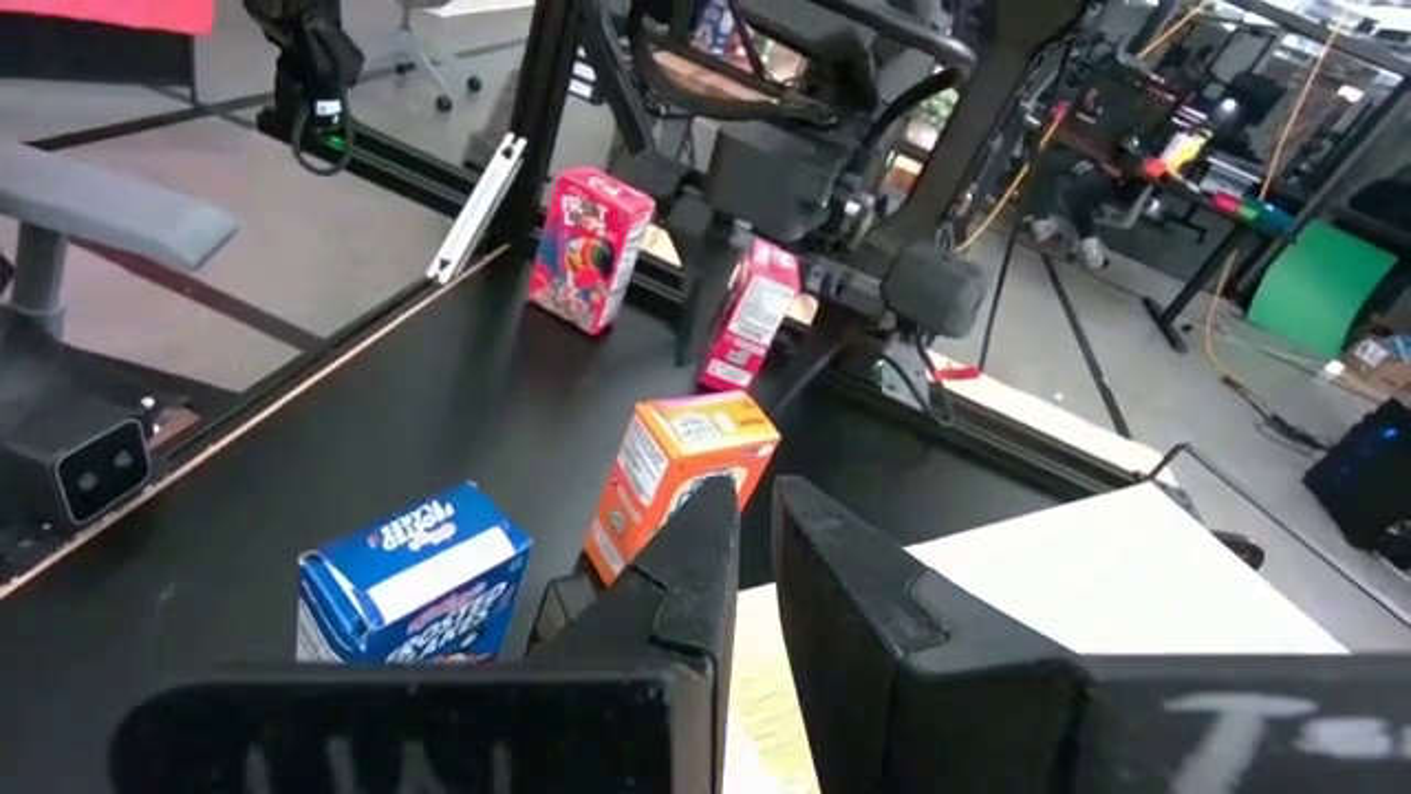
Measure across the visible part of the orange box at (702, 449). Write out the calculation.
Physical size ≈ 10.7 cm
Endpoints: (598, 507), (764, 415)
Size in the image = √((764 - 598)² + (507 - 415)²) = 190 px
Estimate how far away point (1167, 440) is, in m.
2.894
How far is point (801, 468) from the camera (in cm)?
58.2
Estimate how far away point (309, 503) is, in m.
0.402
